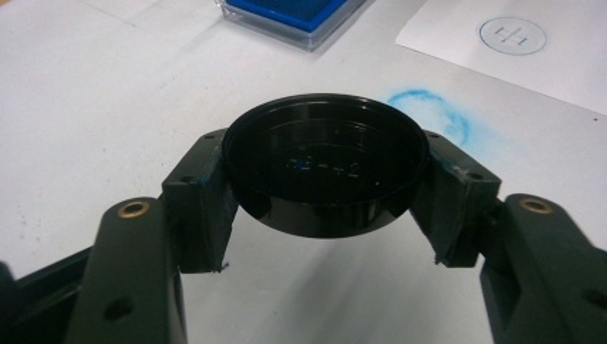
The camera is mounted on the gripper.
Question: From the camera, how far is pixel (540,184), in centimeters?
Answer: 14cm

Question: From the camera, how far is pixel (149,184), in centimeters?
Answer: 17cm

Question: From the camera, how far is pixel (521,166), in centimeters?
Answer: 15cm

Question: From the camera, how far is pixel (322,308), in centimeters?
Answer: 13cm

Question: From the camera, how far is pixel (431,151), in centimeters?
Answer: 9cm

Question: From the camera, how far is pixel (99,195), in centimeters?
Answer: 17cm

